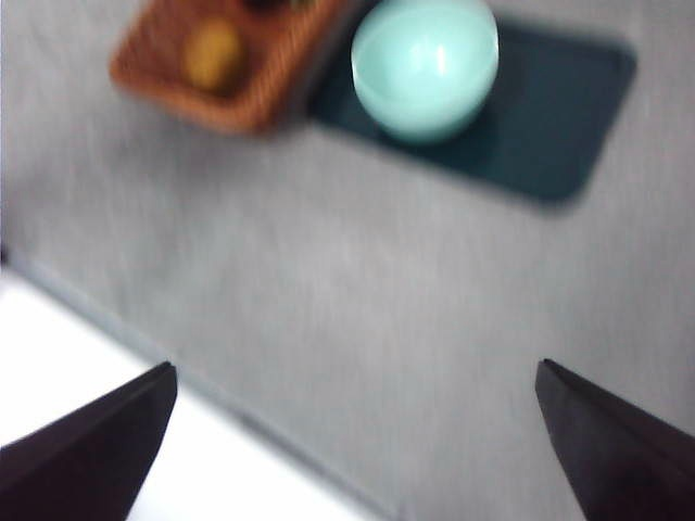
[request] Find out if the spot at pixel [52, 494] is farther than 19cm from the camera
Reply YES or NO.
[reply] NO.
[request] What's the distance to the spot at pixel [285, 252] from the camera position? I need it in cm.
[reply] 43.6
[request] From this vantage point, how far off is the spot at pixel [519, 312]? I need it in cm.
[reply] 37.2
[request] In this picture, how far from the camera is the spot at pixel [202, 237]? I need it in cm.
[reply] 46.2
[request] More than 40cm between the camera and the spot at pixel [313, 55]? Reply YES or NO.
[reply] YES.
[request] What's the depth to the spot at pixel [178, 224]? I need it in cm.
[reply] 47.4
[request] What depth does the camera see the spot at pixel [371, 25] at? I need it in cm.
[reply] 42.9
